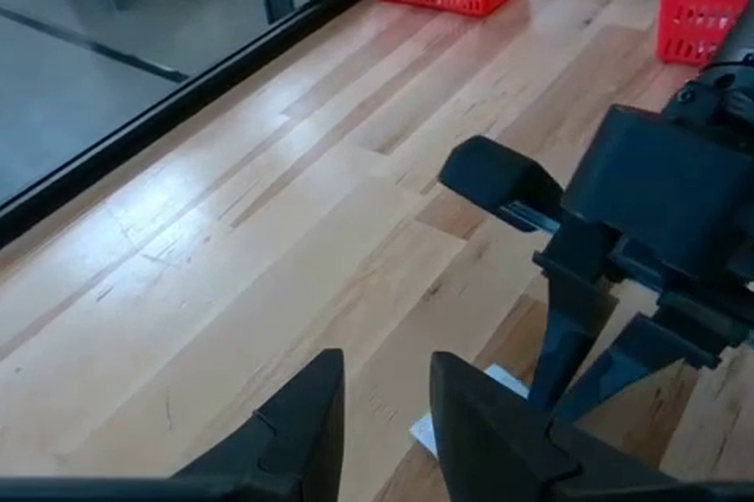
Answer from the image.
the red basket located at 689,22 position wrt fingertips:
Right: 0.24 meters, up: 0.11 meters, forward: 0.32 meters.
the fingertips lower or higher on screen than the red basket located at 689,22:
Lower.
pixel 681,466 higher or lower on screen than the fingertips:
Lower.
